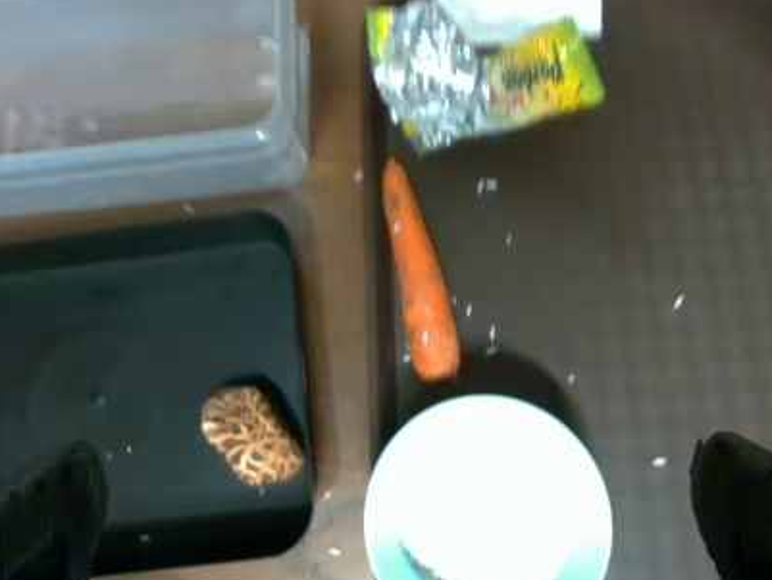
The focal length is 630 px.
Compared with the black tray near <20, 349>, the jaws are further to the right in the image.
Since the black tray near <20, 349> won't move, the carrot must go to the left in the image to meet it.
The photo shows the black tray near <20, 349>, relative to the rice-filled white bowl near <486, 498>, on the left.
